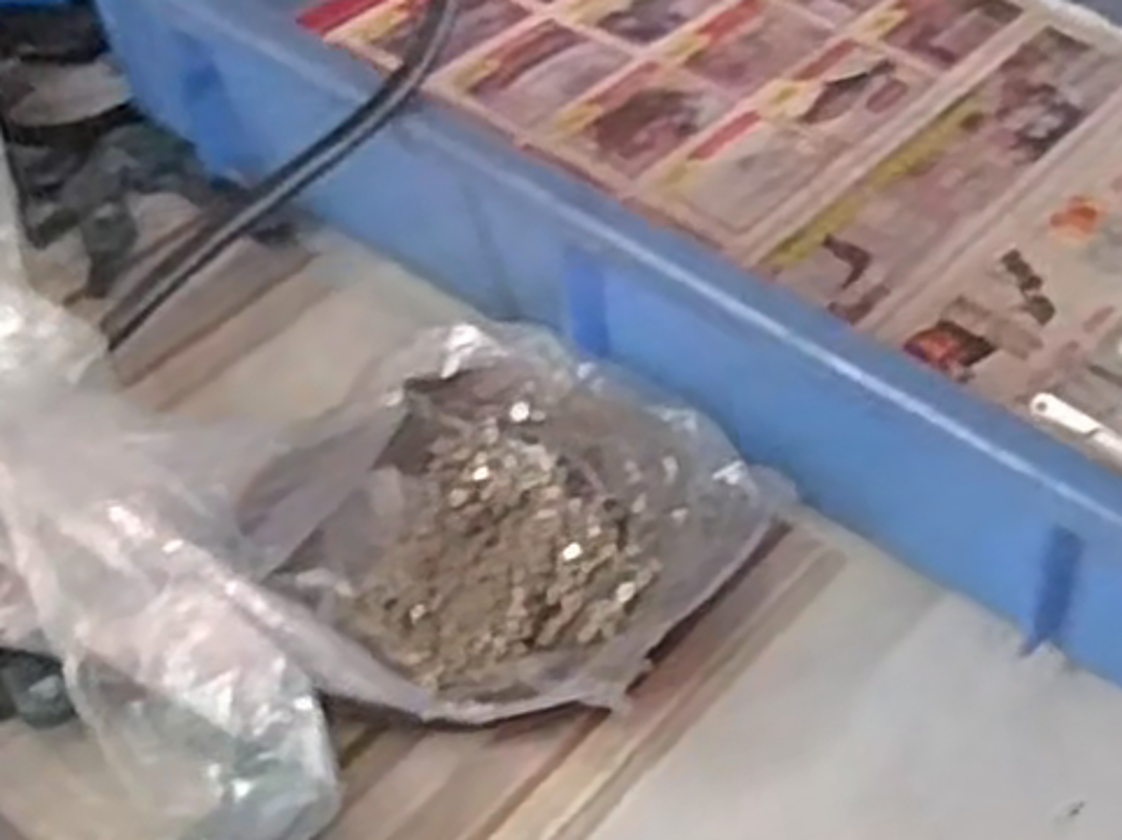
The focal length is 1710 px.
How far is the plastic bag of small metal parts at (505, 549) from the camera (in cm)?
42.1
